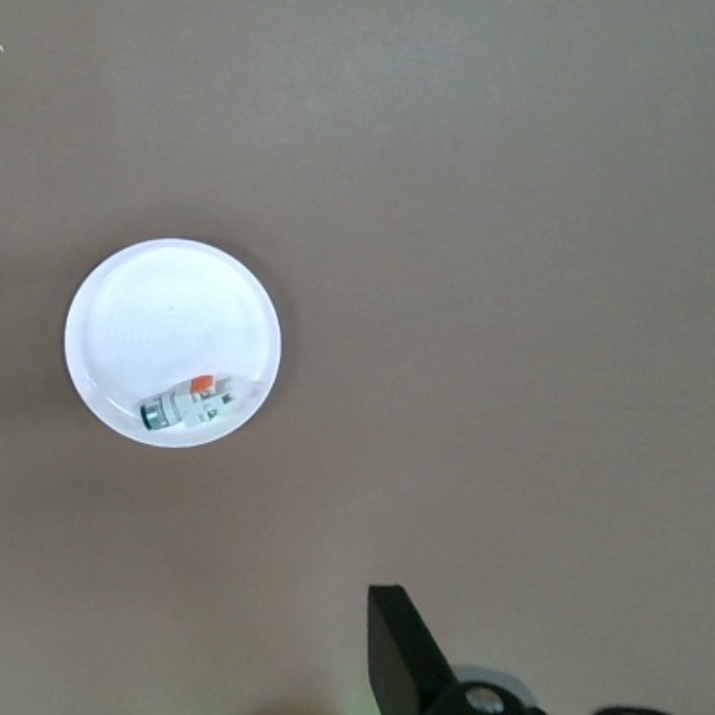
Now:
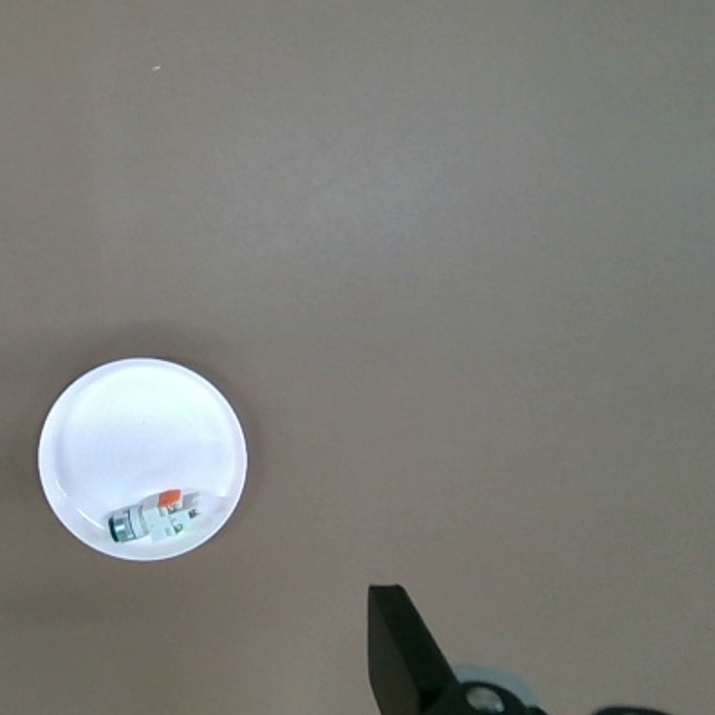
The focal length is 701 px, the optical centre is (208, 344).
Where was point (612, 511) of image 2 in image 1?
[662, 385]
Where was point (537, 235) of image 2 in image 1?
[597, 88]
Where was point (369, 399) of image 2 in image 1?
[408, 275]
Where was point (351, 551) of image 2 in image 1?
[388, 432]
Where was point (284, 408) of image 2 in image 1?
[319, 288]
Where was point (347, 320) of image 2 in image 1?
[386, 190]
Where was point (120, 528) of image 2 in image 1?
[152, 415]
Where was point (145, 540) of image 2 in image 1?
[178, 427]
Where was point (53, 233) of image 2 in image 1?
[65, 106]
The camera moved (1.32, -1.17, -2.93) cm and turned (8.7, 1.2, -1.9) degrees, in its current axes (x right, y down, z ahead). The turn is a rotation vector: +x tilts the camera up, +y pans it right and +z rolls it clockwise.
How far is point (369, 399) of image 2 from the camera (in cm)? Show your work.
Same point in image 1: (408, 275)
Lens distortion: small
With the camera's turn undone = (408, 275) rotated by (-8.7, -1.2, 1.9) degrees = (392, 388)
Parallax in x = 392 - 369 = 23 px
Pixels from centre = 392 - 208 = 184 px
Depth = (focal length * move right - pixels from centre * move ahead) / parallax = (701 * 1.32 - 184 * (-2.93)) / 23 = (925.32 - (-539.12)) / 23 = 1464.44 / 23 = 63.7 cm
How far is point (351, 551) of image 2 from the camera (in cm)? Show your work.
Same point in image 1: (388, 432)
Lens distortion: small
With the camera's turn undone = (388, 432) rotated by (-8.7, -1.2, 1.9) degrees = (373, 548)
Parallax in x = 373 - 351 = 22 px
Pixels from centre = 373 - 208 = 165 px
Depth = (focal length * move right - pixels from centre * move ahead) / parallax = (701 * 1.32 - 165 * (-2.93)) / 22 = (925.32 - (-483.45)) / 22 = 1408.77 / 22 = 64.0 cm
